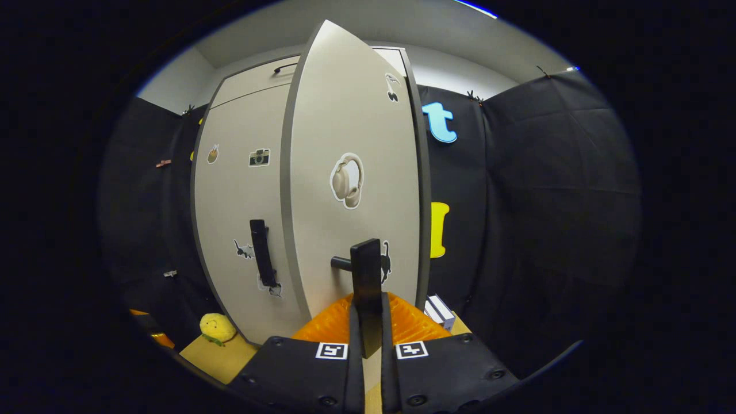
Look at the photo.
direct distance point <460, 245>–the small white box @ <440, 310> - 411 mm
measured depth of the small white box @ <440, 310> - 440 mm
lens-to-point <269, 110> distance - 270 mm
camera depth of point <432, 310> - 453 mm
